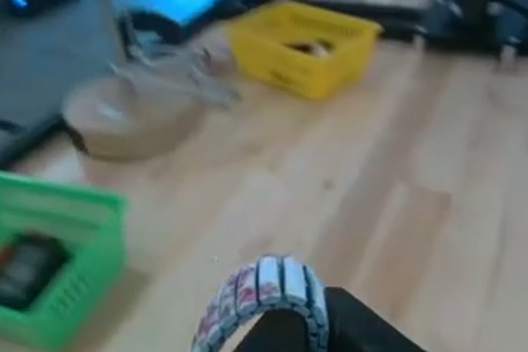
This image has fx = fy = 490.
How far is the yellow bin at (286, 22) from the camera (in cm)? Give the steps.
Real span ≈ 16.8 cm
Opposite edges: (228, 30), (366, 66)
Apparent span = √((366 - 228)² + (66 - 30)²) = 143 px
Depth = focal length × real span / apparent span = 490 × 16.8 / 143 = 57.6 cm
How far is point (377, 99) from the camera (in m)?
0.550
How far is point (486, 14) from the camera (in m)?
0.597
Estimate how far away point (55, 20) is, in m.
3.352
